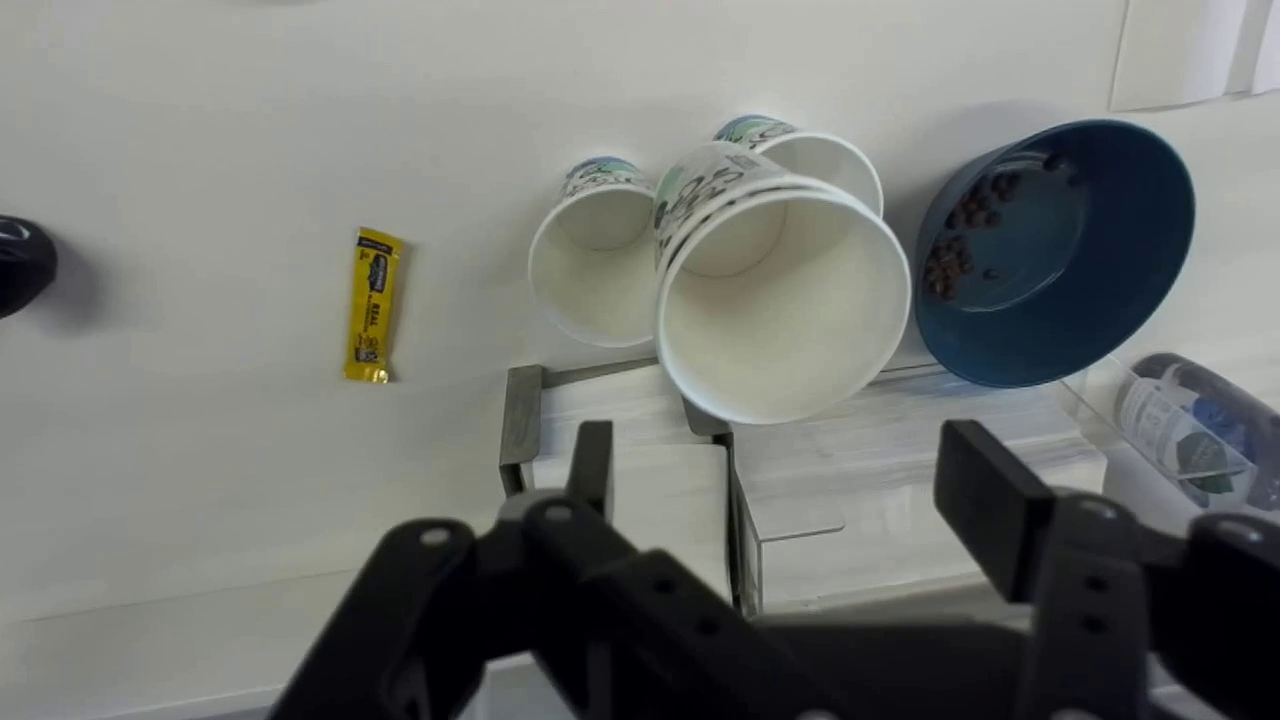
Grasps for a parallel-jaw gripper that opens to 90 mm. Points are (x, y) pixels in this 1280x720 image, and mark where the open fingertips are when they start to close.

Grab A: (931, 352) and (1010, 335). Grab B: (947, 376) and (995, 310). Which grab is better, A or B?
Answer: B

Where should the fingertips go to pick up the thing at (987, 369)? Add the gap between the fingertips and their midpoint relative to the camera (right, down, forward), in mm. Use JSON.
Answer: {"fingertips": [[922, 360], [1003, 265]], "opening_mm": 82, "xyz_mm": [217, -36, 504]}

